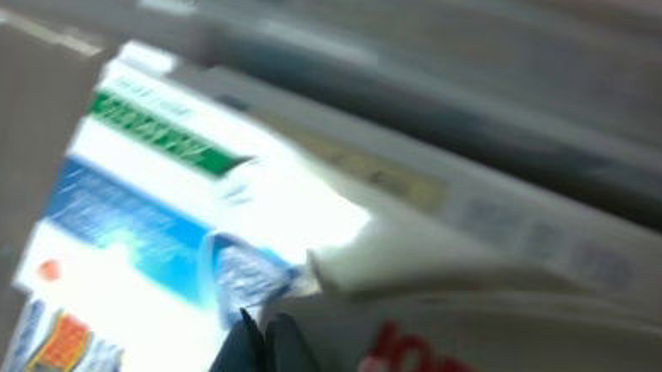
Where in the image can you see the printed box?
(125, 255)

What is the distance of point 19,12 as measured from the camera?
15.8 cm

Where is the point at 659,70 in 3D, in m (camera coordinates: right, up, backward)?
(0.077, 0.028, -0.139)

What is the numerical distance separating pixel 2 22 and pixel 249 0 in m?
0.080

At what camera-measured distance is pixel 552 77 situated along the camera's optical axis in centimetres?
14.2

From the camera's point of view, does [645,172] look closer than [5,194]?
Yes

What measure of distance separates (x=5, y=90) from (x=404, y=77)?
0.121 m

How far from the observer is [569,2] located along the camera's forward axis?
0.142 meters

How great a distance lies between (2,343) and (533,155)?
160mm

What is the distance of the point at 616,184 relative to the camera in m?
0.139

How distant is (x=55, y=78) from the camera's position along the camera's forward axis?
15.7 cm

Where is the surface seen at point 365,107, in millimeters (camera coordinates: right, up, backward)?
(8, 21, -146)

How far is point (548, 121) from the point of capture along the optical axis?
0.465 ft

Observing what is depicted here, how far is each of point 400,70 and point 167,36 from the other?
67mm

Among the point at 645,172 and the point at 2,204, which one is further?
the point at 2,204

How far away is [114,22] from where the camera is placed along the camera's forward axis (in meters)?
0.155

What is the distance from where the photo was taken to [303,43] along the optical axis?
0.489ft
